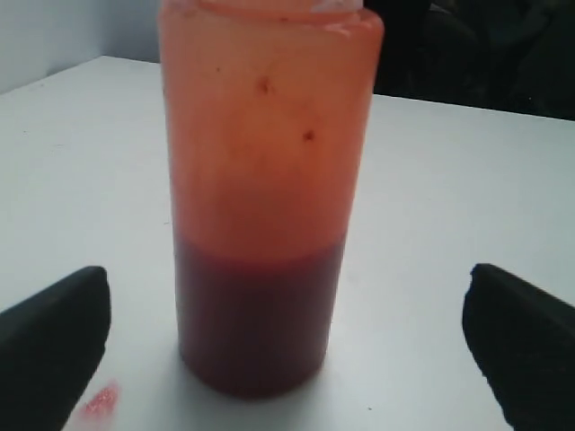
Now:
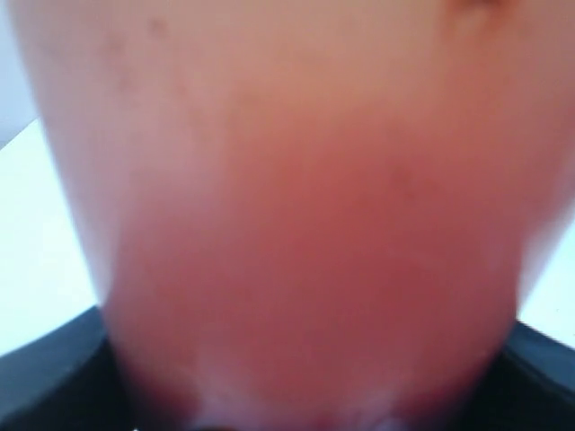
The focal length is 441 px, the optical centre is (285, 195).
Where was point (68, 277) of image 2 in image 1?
out of view
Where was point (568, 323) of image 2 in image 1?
out of view
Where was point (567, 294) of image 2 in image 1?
out of view
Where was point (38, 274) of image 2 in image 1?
out of view
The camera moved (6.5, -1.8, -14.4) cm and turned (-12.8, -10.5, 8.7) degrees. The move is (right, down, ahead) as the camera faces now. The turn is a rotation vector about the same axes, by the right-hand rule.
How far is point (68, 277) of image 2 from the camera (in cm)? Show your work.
Match in image 1: out of view, so can't triangulate
Depth by eye ≈ 36.2 cm
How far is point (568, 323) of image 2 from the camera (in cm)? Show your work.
Match in image 1: out of view, so can't triangulate
Depth by eye ≈ 27.3 cm
